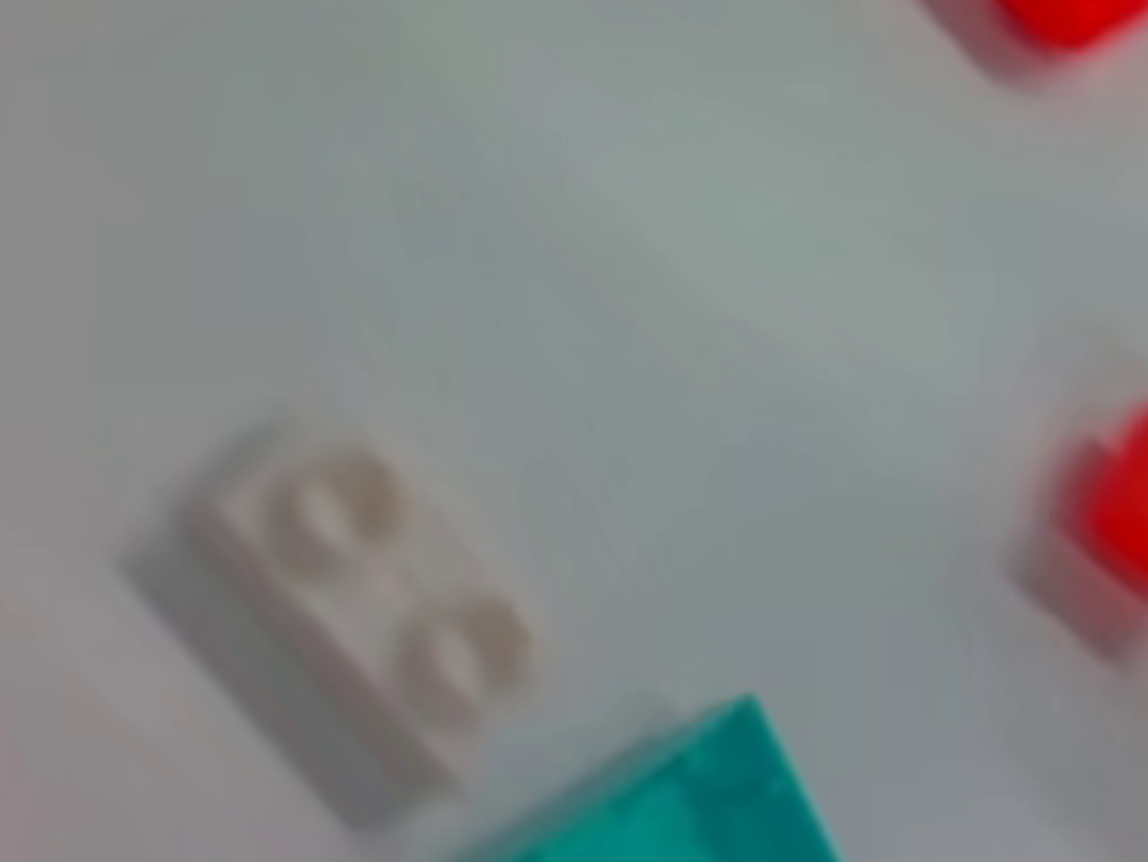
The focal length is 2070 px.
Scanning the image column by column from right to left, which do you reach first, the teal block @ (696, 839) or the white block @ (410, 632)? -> The teal block.
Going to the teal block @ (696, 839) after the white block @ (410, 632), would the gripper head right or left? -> Right.
